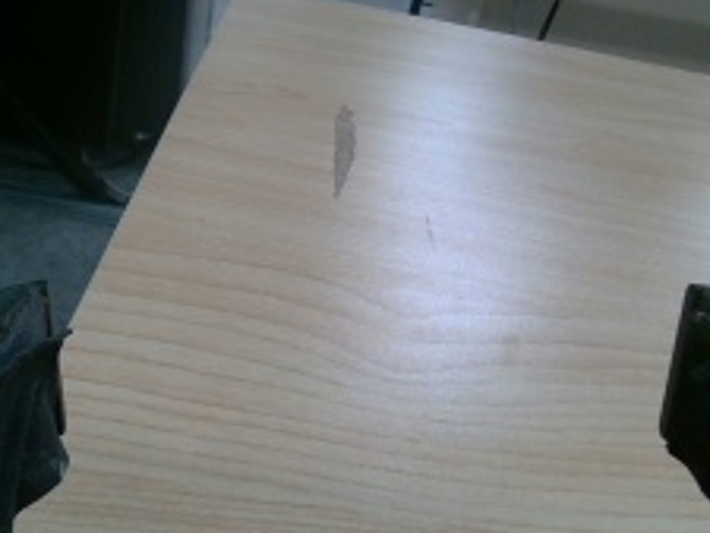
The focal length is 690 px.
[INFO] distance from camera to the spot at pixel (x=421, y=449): 16.7 cm.
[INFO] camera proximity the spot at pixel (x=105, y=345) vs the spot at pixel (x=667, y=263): The spot at pixel (x=105, y=345).
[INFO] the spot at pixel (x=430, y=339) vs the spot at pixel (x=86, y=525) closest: The spot at pixel (x=86, y=525).
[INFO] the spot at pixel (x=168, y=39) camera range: 143.9 cm.
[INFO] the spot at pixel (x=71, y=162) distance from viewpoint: 132.5 cm.
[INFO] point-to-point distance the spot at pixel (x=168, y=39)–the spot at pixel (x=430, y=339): 139.6 cm.
